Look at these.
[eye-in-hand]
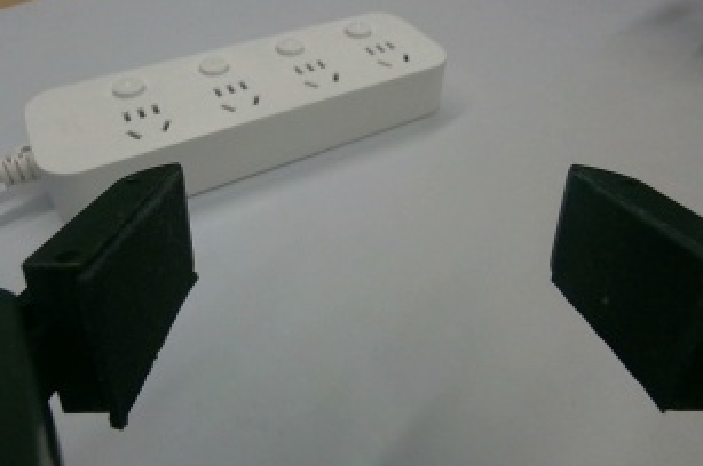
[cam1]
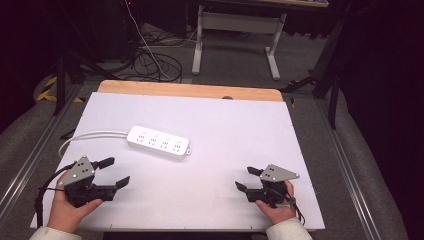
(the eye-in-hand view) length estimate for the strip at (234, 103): 19 centimetres
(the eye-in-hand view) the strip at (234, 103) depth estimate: 23 centimetres
